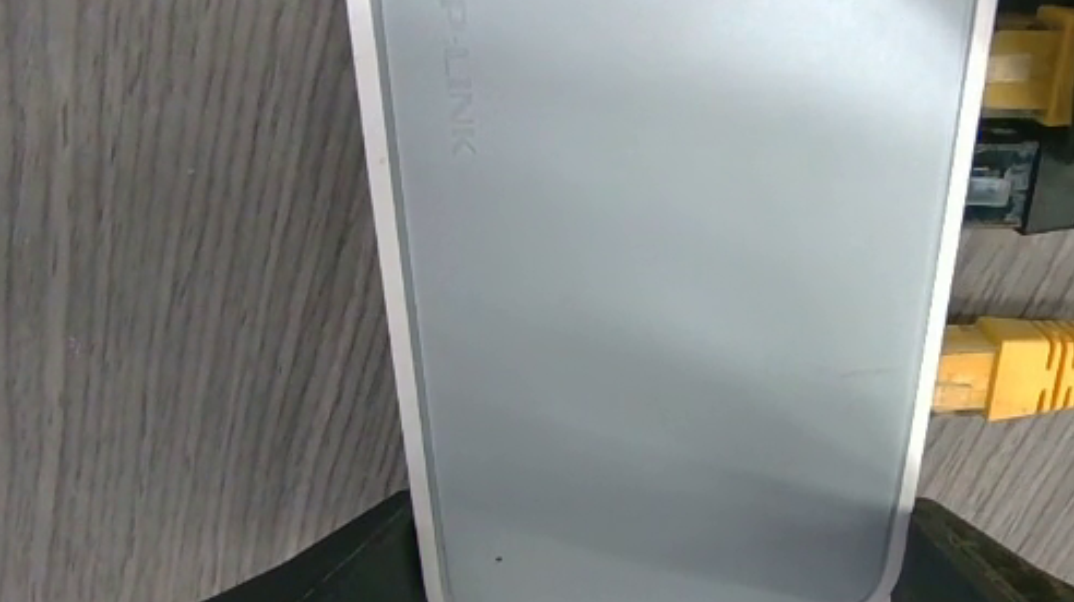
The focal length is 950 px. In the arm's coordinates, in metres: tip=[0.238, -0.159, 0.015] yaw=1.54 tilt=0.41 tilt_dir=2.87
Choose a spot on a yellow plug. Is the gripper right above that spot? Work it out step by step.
Yellow plug: at (1020, 365)
Where the gripper would land: (656, 510)
Offset right in the picture ≈ 0.051 m
Offset up in the picture ≈ 0.027 m
Picture right, in the arm's axes = (cos(yaw), sin(yaw)) = (cos(1.54), sin(1.54)) = (0.031, 1.000)
Picture up, in the arm's axes = (-sin(yaw), cos(yaw)) = (-1.000, 0.031)
Move = offset right * picture right + offset up * picture up = 0.051 * (0.031, 1.000) + 0.027 * (-1.000, 0.031) = (-0.025, 0.052) m
New position = tip + move = (0.238, -0.159) + (-0.025, 0.052) = (0.213, -0.107) m
Distance to move = sqrt((-0.025)^2 + 0.052^2) = 0.058 m
Lined up (within 0.02 m)? 0.058 >= 0.02, so no
